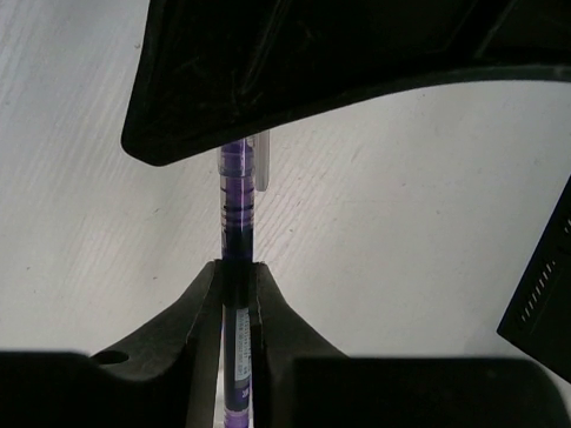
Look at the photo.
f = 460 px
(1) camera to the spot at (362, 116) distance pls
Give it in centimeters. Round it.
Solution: Roughly 28 centimeters from the viewpoint.
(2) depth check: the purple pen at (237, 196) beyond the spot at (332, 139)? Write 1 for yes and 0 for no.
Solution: 0
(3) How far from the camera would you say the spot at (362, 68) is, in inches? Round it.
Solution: It's about 4 inches away.
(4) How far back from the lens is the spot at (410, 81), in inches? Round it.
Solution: Looks like 4 inches.
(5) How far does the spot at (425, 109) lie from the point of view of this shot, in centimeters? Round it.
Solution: Its depth is about 30 centimeters.
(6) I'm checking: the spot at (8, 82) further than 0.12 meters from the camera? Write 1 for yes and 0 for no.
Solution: 1
